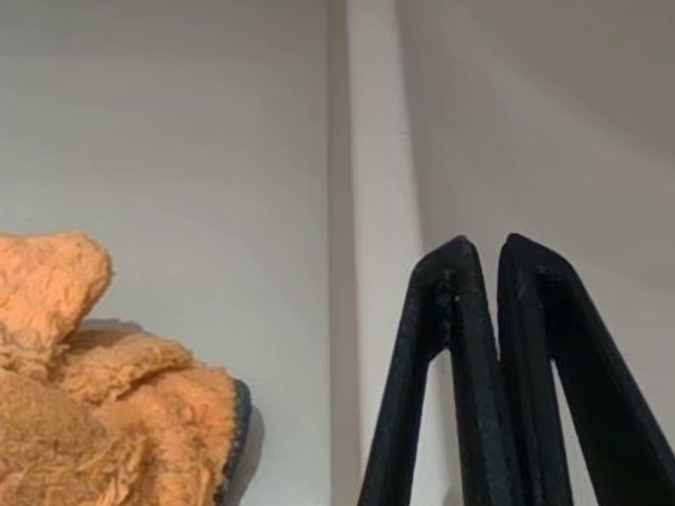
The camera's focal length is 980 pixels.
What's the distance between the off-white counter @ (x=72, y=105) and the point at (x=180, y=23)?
A straight line from the off-white counter @ (x=72, y=105) to the point at (x=180, y=23) would be 2.8 inches long.
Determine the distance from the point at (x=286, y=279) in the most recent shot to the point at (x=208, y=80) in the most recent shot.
The point at (x=286, y=279) in the most recent shot and the point at (x=208, y=80) in the most recent shot are 4.7 inches apart.
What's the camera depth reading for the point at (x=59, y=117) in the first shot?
From where the picture was taken, the point at (x=59, y=117) in the first shot is about 14.4 inches away.
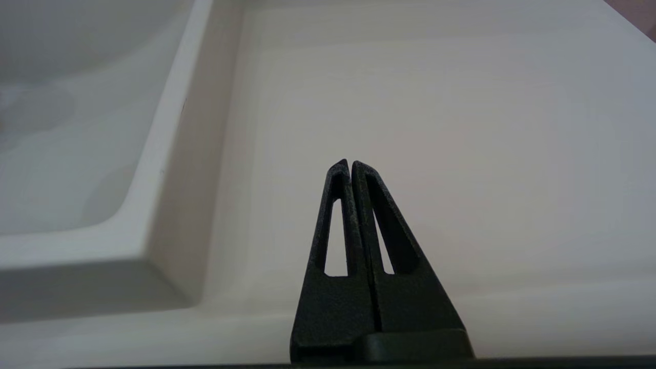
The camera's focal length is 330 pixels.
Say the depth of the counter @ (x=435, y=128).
From the viewpoint of this photo, the counter @ (x=435, y=128) is 10.4 inches away.
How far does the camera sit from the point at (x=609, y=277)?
The point at (x=609, y=277) lies at roughly 7.5 inches from the camera.
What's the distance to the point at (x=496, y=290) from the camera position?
In this image, the depth of the point at (x=496, y=290) is roughly 7.5 inches.
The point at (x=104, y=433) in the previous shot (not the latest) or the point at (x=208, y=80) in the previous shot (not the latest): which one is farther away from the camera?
Depth comparison of the point at (x=104, y=433) in the previous shot (not the latest) and the point at (x=208, y=80) in the previous shot (not the latest): the farther is the point at (x=208, y=80) in the previous shot (not the latest).
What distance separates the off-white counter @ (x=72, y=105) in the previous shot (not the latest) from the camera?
From where the picture was taken, the off-white counter @ (x=72, y=105) in the previous shot (not the latest) is about 14.6 inches away.
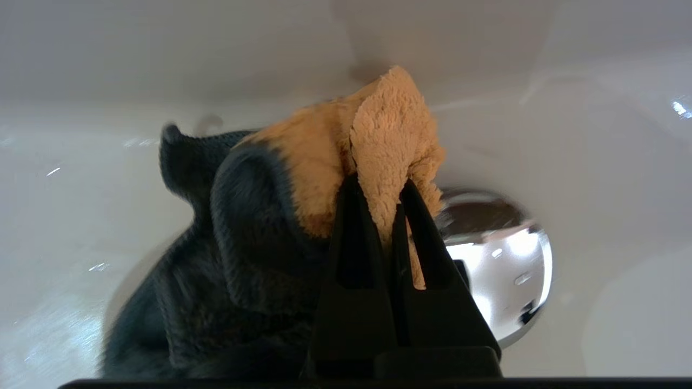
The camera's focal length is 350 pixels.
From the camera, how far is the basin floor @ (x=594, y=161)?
The distance between the lens and the basin floor @ (x=594, y=161) is 5.7 inches.
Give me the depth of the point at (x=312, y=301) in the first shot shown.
The range from the camera to the point at (x=312, y=301) in the first shot shown is 11.3 inches.
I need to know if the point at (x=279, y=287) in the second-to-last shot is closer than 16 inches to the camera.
Yes.
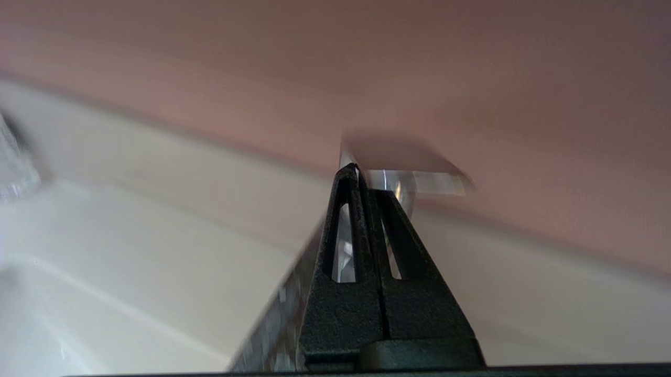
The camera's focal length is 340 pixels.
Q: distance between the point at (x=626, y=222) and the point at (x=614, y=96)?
distance from the point at (x=626, y=222) to the point at (x=614, y=96) is roughly 3.1 inches
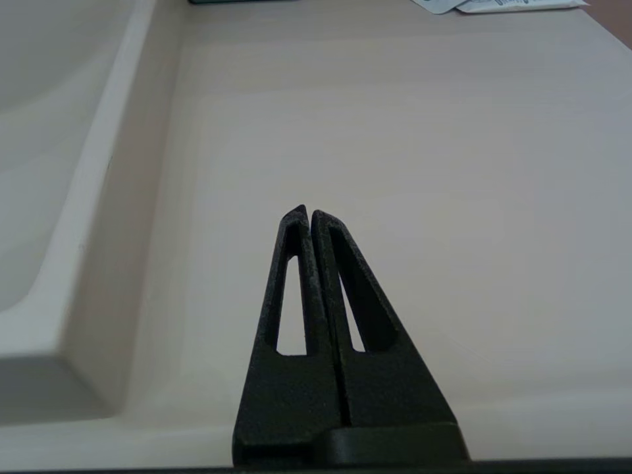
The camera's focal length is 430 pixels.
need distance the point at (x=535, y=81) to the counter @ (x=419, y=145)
The straight-line distance between the point at (x=535, y=81) and the counter @ (x=419, y=145) is 5.1 inches.
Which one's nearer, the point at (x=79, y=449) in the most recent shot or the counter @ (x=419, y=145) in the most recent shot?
Depth-wise, of the point at (x=79, y=449) in the most recent shot and the counter @ (x=419, y=145) in the most recent shot, the nearer is the point at (x=79, y=449) in the most recent shot.
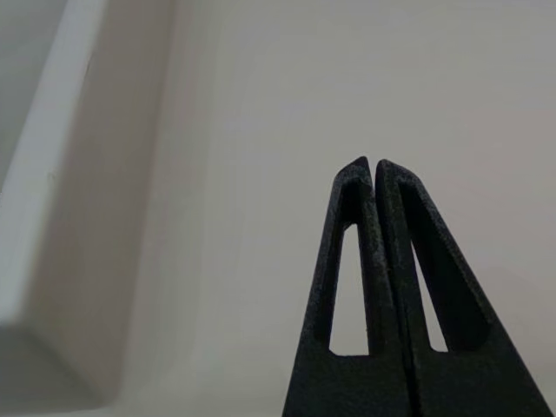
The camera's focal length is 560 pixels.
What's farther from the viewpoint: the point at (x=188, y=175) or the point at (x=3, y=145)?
Comparing how far the point at (x=188, y=175) and the point at (x=3, y=145) are from the camera, the farther is the point at (x=3, y=145).
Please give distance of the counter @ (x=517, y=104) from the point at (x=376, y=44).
As the crow flies, the counter @ (x=517, y=104) to the point at (x=376, y=44) is 3.1 inches.
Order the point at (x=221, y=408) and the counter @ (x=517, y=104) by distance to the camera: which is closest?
In this photo, of the point at (x=221, y=408) and the counter @ (x=517, y=104), the one closer to the camera is the point at (x=221, y=408).
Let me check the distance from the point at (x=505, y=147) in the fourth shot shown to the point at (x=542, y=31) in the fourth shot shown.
The vector from the point at (x=505, y=147) in the fourth shot shown to the point at (x=542, y=31) in the fourth shot shown has a length of 2.4 inches.
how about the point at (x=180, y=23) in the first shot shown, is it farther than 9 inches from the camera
Yes.
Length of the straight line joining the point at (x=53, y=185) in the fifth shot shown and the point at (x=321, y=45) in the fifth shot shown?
Between the point at (x=53, y=185) in the fifth shot shown and the point at (x=321, y=45) in the fifth shot shown, the distance is 10.3 inches.
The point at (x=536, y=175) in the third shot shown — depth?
The depth of the point at (x=536, y=175) in the third shot shown is 5.9 inches.
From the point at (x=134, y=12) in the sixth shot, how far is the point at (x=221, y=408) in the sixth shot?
The distance separating the point at (x=134, y=12) in the sixth shot and the point at (x=221, y=408) in the sixth shot is roughly 7.0 inches.
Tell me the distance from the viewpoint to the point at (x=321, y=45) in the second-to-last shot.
The point at (x=321, y=45) in the second-to-last shot is at a depth of 15.5 inches.
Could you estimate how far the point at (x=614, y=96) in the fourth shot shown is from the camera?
In camera coordinates, the point at (x=614, y=96) in the fourth shot shown has a depth of 5.9 inches.
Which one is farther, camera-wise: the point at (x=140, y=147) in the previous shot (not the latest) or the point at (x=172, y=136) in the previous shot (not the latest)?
Seen from the camera, of the point at (x=140, y=147) in the previous shot (not the latest) and the point at (x=172, y=136) in the previous shot (not the latest) the further one is the point at (x=172, y=136) in the previous shot (not the latest).
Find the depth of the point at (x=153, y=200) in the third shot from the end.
Looking through the camera, the point at (x=153, y=200) in the third shot from the end is about 13.2 inches away.
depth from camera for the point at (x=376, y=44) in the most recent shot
Along the camera's viewing axis, the point at (x=376, y=44) in the most recent shot is 11.3 inches out.
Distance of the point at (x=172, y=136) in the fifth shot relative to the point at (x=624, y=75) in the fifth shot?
The distance separating the point at (x=624, y=75) in the fifth shot and the point at (x=172, y=136) in the fifth shot is roughly 14.5 inches.
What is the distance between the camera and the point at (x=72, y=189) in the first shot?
The estimated depth of the point at (x=72, y=189) in the first shot from the camera is 13.0 inches.
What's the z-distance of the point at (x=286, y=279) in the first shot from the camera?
Seen from the camera, the point at (x=286, y=279) in the first shot lies at a depth of 11.6 inches.
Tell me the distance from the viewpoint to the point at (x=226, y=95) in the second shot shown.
The photo places the point at (x=226, y=95) in the second shot shown at a depth of 11.3 inches.
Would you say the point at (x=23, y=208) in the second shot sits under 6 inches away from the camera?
No.
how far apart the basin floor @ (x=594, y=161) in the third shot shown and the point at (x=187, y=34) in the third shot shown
From the basin floor @ (x=594, y=161) in the third shot shown to the point at (x=187, y=34) in the third shot shown it is 6.8 inches.
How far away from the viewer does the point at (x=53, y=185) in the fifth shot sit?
The point at (x=53, y=185) in the fifth shot appears at a camera distance of 12.1 inches.
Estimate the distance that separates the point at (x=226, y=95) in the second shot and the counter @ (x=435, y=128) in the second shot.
Straight-line distance, the point at (x=226, y=95) in the second shot to the counter @ (x=435, y=128) in the second shot: 7.1 inches.
